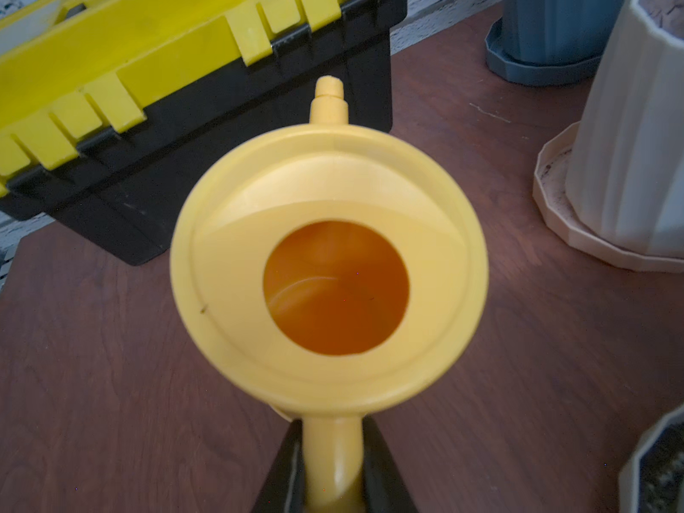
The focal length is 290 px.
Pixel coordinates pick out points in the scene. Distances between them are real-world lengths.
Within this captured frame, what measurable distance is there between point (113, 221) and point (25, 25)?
5.92 inches

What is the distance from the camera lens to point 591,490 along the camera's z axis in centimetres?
15.2

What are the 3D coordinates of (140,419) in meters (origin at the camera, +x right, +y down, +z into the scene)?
(-0.164, 0.124, 0.225)

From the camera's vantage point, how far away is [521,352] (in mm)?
192

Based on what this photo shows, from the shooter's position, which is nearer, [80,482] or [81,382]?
[80,482]

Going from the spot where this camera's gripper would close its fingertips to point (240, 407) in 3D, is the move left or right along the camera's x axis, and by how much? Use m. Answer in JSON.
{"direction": "left", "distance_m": 0.074}

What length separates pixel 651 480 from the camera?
0.467 feet

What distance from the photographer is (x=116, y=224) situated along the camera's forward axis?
263mm

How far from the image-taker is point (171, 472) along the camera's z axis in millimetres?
200

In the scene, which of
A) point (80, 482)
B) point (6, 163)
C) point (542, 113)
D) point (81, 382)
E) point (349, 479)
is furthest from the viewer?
point (542, 113)

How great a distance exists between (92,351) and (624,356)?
1.399 feet

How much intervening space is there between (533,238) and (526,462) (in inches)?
5.76

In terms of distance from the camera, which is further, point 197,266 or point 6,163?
point 6,163

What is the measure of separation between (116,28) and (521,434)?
13.43 inches

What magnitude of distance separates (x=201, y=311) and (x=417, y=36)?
508mm

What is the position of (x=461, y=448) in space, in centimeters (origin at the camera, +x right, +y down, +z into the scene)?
(7.2, 10.8, 17.2)

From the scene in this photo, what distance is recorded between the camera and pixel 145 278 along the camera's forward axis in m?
0.304

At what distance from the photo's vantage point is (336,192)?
8.9 cm

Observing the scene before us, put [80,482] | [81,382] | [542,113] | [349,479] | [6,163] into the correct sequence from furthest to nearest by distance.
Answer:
[542,113], [81,382], [80,482], [6,163], [349,479]

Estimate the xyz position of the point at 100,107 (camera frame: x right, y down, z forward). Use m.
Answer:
(-0.162, -0.094, 0.191)

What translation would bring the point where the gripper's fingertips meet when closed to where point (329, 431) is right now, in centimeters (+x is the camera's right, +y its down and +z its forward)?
(0.0, -1.5, -2.8)

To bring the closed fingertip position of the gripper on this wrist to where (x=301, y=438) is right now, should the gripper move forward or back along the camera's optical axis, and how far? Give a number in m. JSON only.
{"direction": "back", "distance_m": 0.025}

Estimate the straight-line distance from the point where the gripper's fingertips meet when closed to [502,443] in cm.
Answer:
13.3

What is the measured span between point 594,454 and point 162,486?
0.274 m

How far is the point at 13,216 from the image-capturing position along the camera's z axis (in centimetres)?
21.1

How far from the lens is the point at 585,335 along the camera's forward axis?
0.621ft

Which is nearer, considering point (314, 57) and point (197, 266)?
point (197, 266)
